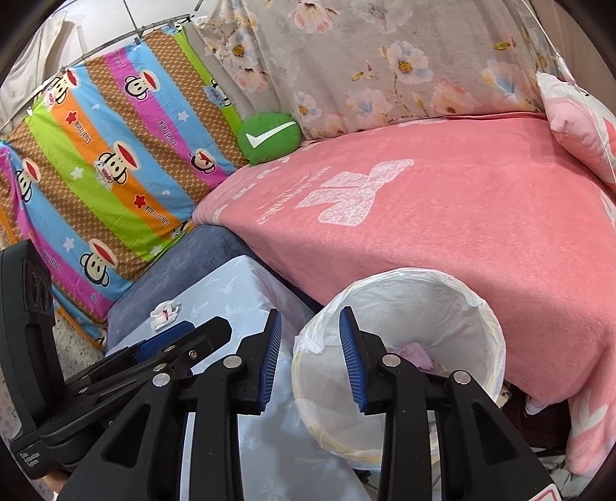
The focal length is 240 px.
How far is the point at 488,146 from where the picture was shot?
39.7cm

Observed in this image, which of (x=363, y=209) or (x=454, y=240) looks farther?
(x=363, y=209)

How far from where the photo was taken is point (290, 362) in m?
0.309

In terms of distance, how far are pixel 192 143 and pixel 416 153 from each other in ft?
3.424

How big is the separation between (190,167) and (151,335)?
0.870m

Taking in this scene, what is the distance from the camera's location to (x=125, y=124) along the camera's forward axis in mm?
710

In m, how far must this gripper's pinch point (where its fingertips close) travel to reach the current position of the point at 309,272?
0.424

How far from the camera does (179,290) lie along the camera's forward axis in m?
0.763

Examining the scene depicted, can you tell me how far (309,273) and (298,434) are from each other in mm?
376

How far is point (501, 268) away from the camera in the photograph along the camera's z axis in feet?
0.707

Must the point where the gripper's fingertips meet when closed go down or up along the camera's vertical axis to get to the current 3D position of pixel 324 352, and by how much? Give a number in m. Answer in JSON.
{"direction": "down", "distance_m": 0.089}

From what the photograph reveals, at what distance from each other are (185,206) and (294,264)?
0.818 metres

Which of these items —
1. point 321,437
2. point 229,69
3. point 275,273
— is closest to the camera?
point 321,437

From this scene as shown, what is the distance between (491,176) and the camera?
0.328 m

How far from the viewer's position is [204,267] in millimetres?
820

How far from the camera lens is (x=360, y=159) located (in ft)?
2.090

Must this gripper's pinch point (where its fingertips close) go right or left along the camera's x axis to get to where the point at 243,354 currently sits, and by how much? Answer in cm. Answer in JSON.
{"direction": "left", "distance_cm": 2.8}

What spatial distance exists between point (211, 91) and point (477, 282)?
141.4cm

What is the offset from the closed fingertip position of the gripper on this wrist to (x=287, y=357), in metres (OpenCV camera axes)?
(-0.033, 0.101, 0.187)

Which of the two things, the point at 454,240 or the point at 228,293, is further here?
the point at 228,293

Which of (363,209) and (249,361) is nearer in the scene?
(249,361)

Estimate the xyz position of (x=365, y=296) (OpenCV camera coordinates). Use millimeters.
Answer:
(83, 55, 343)

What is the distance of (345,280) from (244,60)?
119.8 centimetres

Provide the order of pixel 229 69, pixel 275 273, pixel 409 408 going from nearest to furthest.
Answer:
pixel 409 408, pixel 275 273, pixel 229 69

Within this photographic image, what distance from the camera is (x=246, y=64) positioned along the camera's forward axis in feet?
2.894

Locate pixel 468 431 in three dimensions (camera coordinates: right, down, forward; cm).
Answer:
(4.6, 5.0, 4.3)

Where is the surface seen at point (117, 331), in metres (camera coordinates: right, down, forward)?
(-0.709, 0.266, 0.638)
